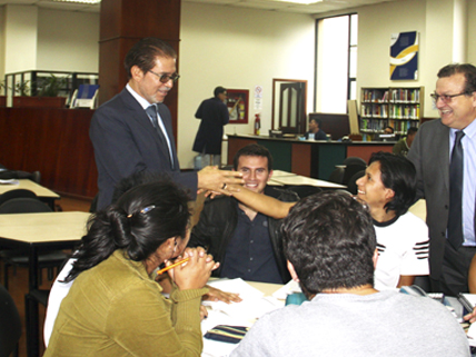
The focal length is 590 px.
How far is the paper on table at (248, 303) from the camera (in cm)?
215.2
